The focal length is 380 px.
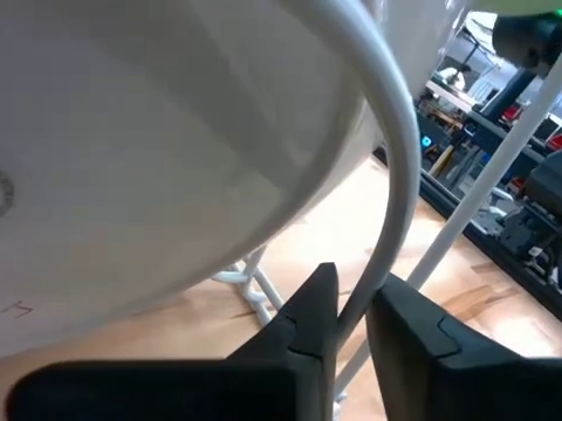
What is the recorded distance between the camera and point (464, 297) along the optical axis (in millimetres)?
363

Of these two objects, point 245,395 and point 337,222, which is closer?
point 245,395

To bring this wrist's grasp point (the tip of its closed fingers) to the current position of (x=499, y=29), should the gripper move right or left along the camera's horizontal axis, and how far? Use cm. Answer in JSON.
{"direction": "right", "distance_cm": 15.9}

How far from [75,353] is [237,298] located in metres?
0.08

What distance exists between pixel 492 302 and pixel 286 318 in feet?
1.30

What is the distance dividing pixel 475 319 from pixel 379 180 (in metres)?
0.26

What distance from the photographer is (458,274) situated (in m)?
0.41

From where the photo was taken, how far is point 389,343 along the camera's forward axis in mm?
75

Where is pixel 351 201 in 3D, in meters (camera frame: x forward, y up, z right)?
(0.424, 0.010, 0.081)

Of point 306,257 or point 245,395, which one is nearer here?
point 245,395

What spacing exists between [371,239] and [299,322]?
311 mm

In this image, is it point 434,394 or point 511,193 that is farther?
point 511,193

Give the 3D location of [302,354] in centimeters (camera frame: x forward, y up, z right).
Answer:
(5.9, -2.2, 0.3)

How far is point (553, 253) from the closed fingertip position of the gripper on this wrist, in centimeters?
52.8

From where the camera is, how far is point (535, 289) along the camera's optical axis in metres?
0.47

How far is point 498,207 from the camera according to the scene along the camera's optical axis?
54.2 centimetres

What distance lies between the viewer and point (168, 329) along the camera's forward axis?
17.8 centimetres

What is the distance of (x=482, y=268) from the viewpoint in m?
0.46

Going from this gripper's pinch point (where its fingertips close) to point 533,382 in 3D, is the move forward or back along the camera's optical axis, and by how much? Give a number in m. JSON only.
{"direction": "back", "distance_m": 0.075}

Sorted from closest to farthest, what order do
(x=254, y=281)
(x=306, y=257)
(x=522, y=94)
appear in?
1. (x=254, y=281)
2. (x=306, y=257)
3. (x=522, y=94)

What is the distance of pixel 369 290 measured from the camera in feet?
0.29

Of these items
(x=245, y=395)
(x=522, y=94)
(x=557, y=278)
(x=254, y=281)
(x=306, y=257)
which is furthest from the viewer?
(x=522, y=94)

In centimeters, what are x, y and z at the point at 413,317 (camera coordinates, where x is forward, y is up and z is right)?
(7.0, -2.0, 2.5)

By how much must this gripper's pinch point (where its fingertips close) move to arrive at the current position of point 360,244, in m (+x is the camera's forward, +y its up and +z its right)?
(0.238, -0.012, 0.053)

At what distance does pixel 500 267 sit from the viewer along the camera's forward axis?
500 millimetres

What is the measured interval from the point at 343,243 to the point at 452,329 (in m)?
0.27

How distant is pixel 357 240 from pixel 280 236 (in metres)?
0.09
